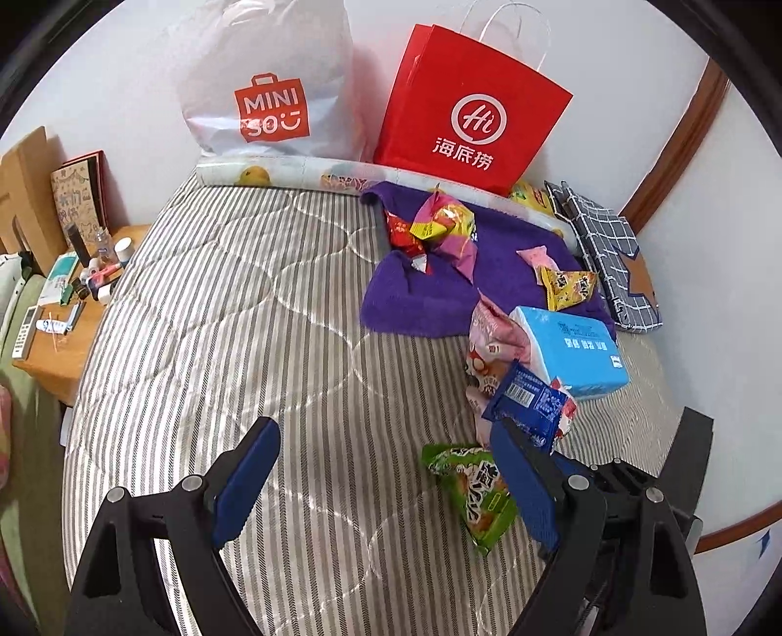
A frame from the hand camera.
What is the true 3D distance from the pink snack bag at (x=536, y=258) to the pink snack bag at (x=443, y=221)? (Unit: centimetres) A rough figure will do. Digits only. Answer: 18
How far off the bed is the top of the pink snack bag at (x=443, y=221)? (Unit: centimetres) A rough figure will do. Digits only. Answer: 6
